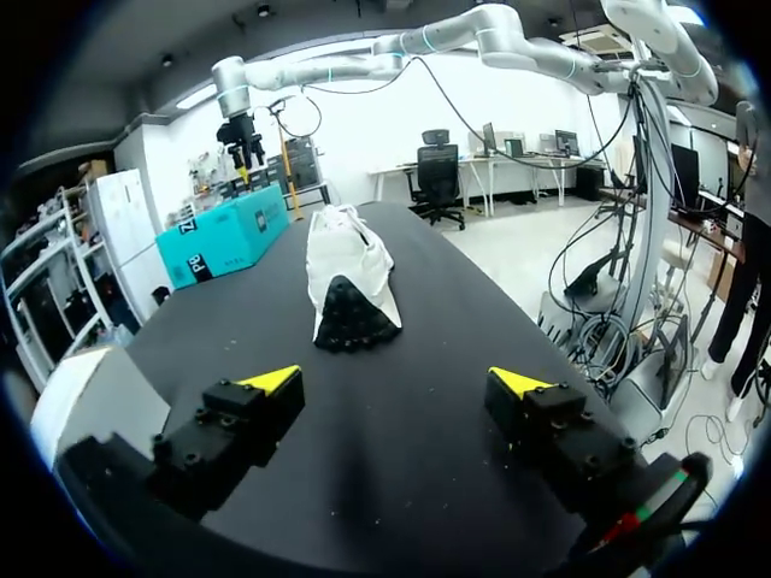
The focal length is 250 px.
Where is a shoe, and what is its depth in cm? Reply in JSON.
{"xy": [349, 264], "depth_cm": 21.2}
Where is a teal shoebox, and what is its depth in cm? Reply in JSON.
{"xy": [225, 240], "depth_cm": 48.4}
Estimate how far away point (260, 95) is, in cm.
227.5
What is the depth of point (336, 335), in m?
0.23
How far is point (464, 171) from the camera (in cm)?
322.6
